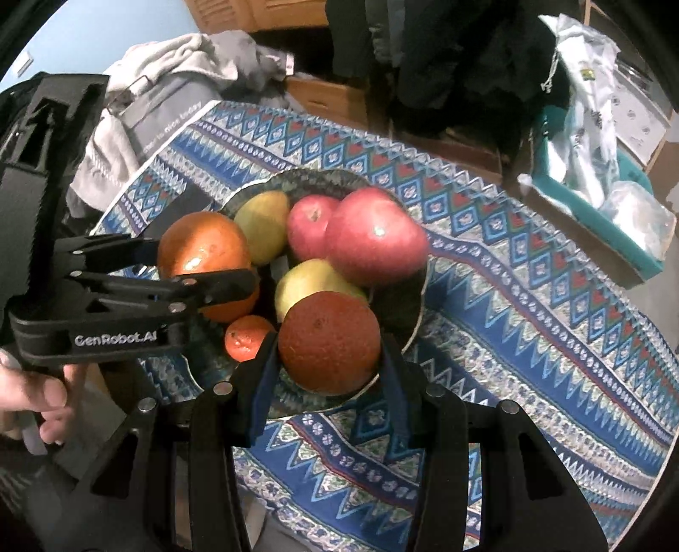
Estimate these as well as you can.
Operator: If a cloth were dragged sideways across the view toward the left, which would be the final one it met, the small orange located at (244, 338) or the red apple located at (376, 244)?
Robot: The small orange.
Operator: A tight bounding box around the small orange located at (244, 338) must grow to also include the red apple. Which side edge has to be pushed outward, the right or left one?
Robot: Right.
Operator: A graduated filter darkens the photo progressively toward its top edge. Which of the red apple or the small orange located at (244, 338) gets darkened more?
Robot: The red apple.
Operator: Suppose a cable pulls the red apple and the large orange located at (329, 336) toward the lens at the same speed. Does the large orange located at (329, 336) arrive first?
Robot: Yes.
